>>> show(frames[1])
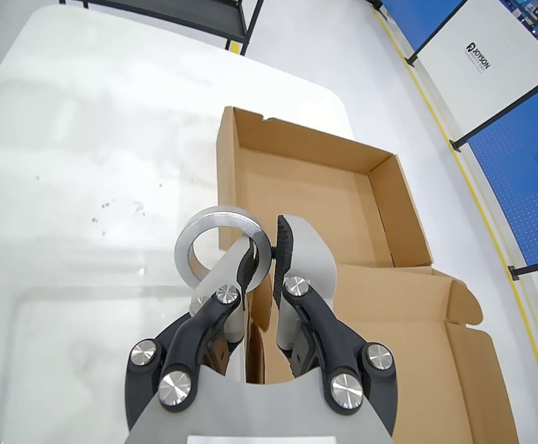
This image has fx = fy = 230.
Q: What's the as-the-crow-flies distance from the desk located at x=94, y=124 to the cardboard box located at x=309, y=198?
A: 311 millimeters
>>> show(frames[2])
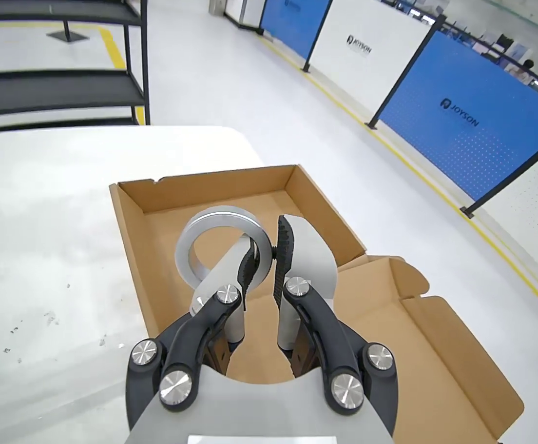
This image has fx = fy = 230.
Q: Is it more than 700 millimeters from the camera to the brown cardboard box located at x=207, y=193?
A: No
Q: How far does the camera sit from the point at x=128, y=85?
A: 1174 millimeters
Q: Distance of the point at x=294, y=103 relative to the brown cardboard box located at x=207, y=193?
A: 2385 millimeters
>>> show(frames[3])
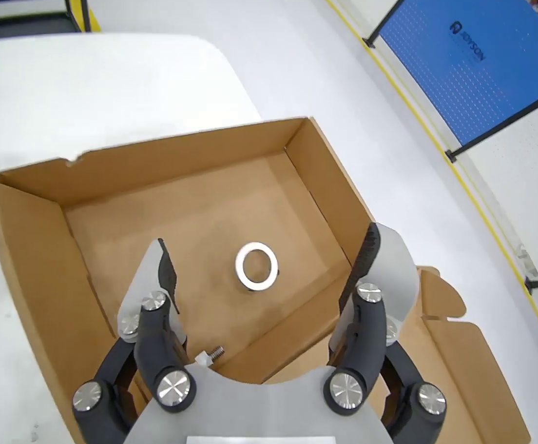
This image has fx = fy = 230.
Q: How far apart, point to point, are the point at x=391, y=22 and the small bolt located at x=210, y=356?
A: 3024 millimeters
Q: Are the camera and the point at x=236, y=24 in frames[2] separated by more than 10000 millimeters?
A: No
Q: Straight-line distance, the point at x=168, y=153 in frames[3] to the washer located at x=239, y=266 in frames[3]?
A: 132 millimeters
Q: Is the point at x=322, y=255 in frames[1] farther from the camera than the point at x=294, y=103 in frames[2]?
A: No
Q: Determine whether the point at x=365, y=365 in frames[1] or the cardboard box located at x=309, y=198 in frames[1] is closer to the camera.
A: The point at x=365, y=365 in frames[1]
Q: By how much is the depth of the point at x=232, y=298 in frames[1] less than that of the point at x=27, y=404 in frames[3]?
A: 70 millimeters
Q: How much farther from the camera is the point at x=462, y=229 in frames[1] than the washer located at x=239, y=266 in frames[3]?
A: 1555 millimeters
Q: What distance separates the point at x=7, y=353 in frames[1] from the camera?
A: 183 millimeters
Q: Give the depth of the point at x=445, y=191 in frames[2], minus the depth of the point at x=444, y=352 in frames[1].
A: 1944 millimeters
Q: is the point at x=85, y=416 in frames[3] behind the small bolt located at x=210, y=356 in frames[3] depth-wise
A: No
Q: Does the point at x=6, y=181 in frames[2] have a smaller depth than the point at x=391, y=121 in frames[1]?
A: Yes
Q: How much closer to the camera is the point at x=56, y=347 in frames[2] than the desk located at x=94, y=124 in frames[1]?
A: 70 millimeters
